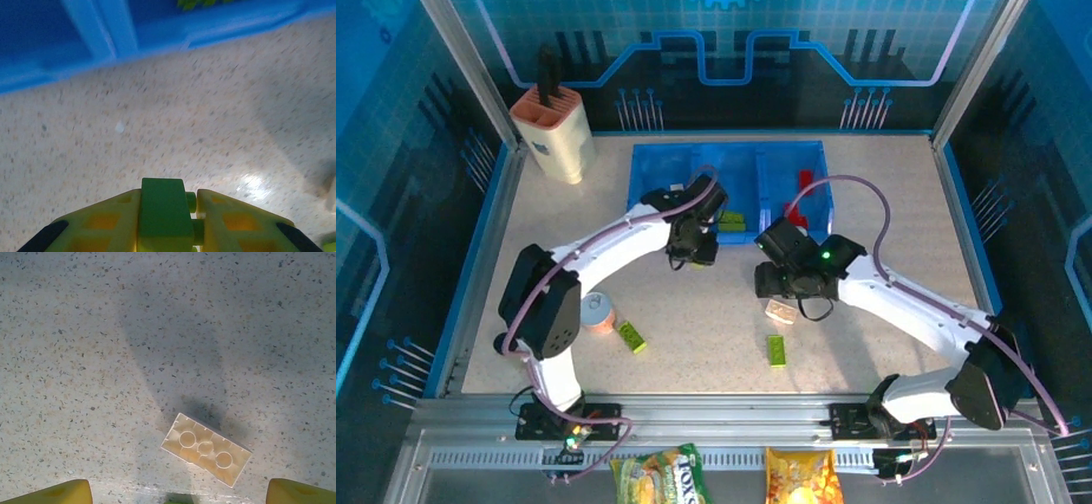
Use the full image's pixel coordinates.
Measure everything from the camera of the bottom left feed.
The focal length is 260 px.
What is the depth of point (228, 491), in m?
0.222
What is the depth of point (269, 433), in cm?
21.6
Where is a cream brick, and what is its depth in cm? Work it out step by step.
Location: (206, 450)
Endpoints: (170, 429), (242, 470)
Size in pixels = √((242 − 170)² + (470 − 429)²) = 83 px
Real size ≈ 6.3 cm
Distance = focal length × real size / size in pixels = 260 × 6.3 / 83 = 19.7 cm
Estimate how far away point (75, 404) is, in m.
0.232
